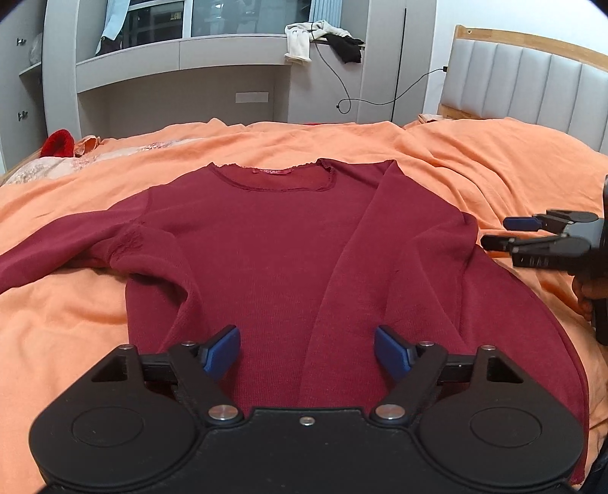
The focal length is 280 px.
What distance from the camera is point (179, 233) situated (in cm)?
27.4

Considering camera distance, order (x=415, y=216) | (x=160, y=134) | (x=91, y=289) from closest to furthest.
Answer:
(x=91, y=289)
(x=415, y=216)
(x=160, y=134)

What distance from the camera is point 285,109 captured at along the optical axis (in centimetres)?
164.8

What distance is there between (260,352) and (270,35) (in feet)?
5.867

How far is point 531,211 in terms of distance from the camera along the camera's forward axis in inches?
16.16

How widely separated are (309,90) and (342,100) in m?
0.237

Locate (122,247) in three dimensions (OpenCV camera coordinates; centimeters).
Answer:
(-17.5, -1.5, 22.4)

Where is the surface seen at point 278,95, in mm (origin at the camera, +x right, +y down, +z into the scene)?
(-229, -1221, 1790)

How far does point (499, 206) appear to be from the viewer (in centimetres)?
40.9

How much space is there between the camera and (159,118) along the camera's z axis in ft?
5.697

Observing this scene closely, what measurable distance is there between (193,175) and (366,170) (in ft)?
0.872

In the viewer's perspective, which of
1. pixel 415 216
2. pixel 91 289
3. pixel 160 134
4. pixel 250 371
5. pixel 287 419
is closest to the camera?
pixel 287 419

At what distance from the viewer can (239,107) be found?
1.913m

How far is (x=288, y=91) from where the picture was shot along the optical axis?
5.071 ft

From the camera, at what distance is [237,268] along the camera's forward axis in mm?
234

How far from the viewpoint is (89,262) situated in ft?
0.728

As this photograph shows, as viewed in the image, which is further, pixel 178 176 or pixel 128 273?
pixel 178 176

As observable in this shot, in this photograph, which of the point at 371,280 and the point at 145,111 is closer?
the point at 371,280

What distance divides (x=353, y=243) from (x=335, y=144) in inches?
14.36

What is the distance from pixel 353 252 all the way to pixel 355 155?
1.090 feet

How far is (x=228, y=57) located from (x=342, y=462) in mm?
1814

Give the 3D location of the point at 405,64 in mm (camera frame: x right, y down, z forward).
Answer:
(667, -1393, 1543)

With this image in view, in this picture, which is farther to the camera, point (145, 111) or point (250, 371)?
point (145, 111)
